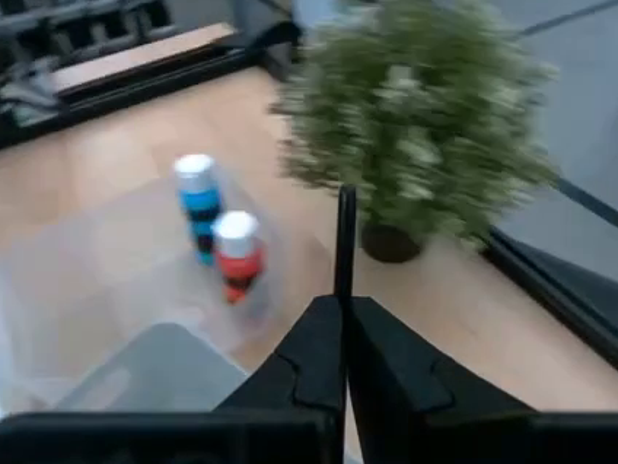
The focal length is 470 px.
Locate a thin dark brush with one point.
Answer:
(344, 238)

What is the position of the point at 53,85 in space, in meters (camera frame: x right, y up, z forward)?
(-0.359, 0.205, 0.643)

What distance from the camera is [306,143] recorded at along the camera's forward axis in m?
0.320

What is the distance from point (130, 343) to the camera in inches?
11.03

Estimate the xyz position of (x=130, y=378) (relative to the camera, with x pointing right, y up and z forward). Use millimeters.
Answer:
(-112, -92, 290)

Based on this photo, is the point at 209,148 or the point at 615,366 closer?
the point at 615,366

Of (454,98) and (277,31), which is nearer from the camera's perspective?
(454,98)

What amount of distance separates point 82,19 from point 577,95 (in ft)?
7.467

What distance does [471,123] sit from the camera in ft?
0.906

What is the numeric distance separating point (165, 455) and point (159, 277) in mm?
403

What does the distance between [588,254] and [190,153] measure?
60.91 inches

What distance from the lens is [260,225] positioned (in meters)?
0.460

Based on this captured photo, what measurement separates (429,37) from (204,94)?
427 millimetres

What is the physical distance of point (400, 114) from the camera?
0.278 m

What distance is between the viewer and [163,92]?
647mm

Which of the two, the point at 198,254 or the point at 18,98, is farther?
the point at 18,98

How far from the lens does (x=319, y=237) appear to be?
445mm

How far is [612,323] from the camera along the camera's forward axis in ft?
1.110
